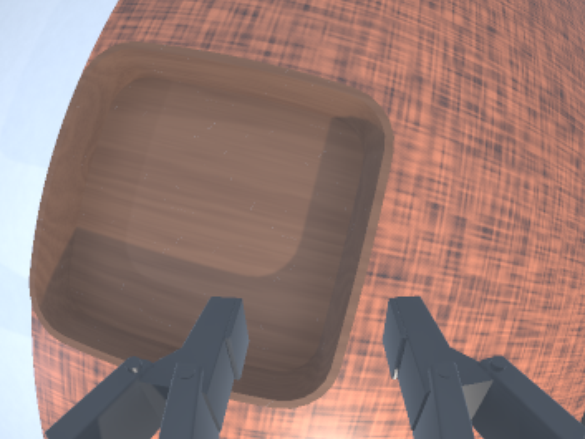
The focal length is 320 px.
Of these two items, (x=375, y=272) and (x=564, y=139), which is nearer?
(x=375, y=272)

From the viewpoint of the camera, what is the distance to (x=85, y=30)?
104.6cm

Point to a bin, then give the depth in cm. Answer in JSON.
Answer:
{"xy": [211, 212], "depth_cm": 23.4}

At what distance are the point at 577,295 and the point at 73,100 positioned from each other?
1.772ft

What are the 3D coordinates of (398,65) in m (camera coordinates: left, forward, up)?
(-0.094, 0.253, 0.141)

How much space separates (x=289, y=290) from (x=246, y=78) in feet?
0.523

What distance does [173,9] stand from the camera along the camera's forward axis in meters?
0.239

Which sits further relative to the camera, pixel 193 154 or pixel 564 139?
pixel 564 139

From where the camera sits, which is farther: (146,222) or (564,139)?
(564,139)

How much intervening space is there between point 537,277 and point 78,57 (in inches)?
64.05

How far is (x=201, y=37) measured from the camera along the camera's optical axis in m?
0.240

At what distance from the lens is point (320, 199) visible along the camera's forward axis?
24.1cm

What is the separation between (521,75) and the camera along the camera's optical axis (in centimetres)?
26.6

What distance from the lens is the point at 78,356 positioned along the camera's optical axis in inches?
8.80

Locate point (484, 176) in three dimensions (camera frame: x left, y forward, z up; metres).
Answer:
(-0.179, 0.257, 0.041)

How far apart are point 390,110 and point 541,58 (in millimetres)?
248

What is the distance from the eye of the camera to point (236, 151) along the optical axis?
0.237 metres

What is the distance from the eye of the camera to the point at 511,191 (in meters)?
0.259
